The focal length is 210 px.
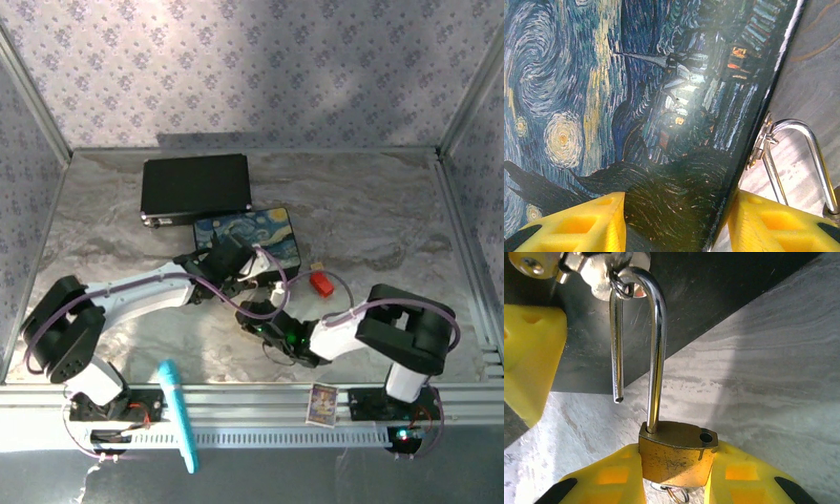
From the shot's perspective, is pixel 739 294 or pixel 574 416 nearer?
pixel 739 294

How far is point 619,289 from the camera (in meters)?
0.061

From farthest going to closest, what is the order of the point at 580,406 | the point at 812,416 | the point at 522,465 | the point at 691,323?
1. the point at 522,465
2. the point at 580,406
3. the point at 691,323
4. the point at 812,416

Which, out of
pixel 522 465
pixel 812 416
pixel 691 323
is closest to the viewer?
pixel 812 416

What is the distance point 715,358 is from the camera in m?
0.103

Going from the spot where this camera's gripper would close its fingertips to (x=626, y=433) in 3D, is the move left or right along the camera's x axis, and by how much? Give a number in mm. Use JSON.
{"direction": "left", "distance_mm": 35}

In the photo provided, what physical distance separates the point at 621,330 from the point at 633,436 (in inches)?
3.69

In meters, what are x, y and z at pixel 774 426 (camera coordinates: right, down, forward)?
(0.039, 0.019, 0.079)

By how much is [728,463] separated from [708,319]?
66 millimetres

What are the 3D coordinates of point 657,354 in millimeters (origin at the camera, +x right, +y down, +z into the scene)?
(-5, -8, 64)

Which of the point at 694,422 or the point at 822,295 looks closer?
the point at 822,295

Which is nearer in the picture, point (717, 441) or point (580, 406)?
point (717, 441)

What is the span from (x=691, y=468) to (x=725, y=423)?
0.092ft

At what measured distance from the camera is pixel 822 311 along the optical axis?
0.234ft

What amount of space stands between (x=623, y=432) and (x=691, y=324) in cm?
10.1

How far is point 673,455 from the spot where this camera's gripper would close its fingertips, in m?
0.020

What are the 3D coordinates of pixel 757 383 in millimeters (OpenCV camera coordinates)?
(36, 2, 85)

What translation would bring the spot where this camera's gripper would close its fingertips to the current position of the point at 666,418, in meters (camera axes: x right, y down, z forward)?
(-0.005, -0.011, 0.031)

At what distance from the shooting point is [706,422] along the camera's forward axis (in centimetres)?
10.3

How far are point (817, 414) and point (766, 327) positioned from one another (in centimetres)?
3.9

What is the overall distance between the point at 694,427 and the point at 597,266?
65mm

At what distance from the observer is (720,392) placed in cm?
9.8

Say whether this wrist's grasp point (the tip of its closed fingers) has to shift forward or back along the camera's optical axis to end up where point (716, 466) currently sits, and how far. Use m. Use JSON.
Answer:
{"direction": "back", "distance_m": 0.023}

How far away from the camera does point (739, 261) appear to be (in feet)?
0.248

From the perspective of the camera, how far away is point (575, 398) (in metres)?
0.245

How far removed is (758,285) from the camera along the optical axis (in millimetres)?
84

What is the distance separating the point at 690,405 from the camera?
0.366 feet
